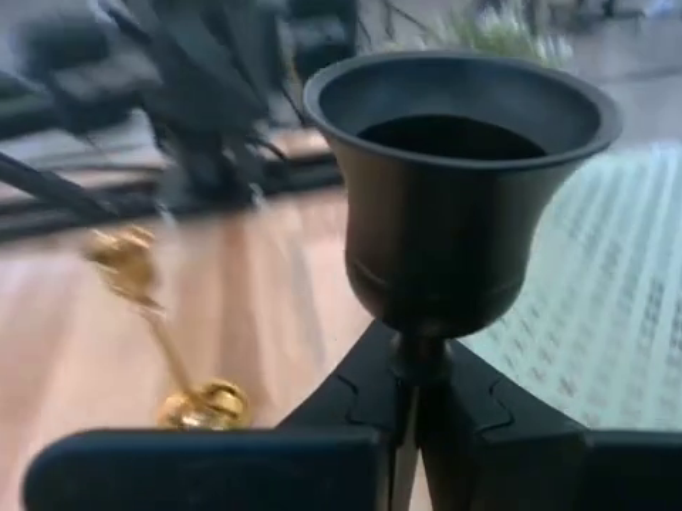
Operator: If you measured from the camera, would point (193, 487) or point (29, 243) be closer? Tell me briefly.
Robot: Closer: point (193, 487)
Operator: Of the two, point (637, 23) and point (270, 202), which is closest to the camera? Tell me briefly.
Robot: Point (270, 202) is closer to the camera.
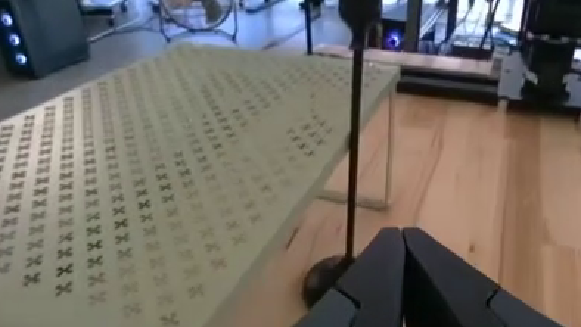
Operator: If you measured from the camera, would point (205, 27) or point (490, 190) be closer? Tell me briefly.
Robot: Closer: point (490, 190)
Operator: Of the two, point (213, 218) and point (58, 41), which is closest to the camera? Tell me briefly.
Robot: Point (213, 218) is closer to the camera.
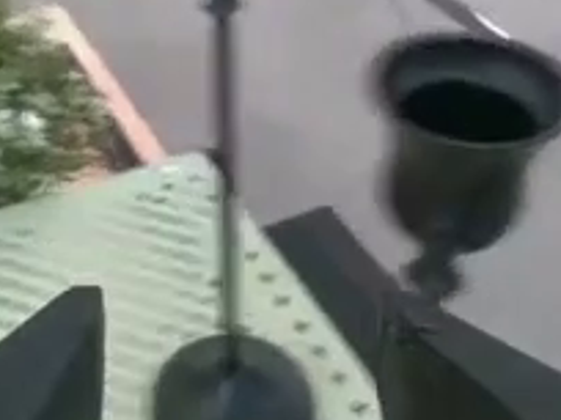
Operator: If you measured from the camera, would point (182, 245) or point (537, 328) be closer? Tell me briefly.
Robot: Closer: point (182, 245)
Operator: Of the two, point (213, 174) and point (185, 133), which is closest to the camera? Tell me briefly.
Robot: Point (213, 174) is closer to the camera.
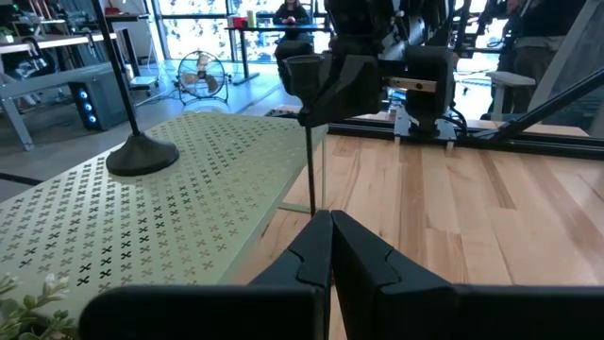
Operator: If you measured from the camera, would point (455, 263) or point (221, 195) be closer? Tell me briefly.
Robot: Closer: point (221, 195)
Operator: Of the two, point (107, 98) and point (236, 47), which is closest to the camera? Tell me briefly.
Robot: Point (107, 98) is closer to the camera.
